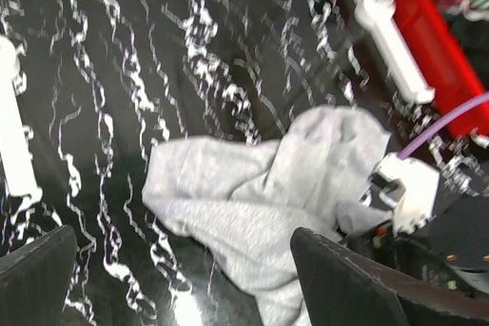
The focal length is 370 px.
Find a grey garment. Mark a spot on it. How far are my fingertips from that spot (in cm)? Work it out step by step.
Where the fingertips would meet: pixel (186, 237), depth: about 14.9 cm
Grey garment: pixel (240, 198), depth: about 45.9 cm
Forward = object depth - fingertip depth = 45.9 - 14.9 = 31.0 cm
Right of the fingertips: about 6.2 cm
Down from the fingertips: about -0.9 cm
Distance = sqrt(forward^2 + right^2 + down^2) = sqrt(31.0^2 + 6.2^2 + (-0.9)^2) = 31.6 cm
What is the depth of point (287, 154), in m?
0.47
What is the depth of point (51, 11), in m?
0.52
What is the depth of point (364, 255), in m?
0.35
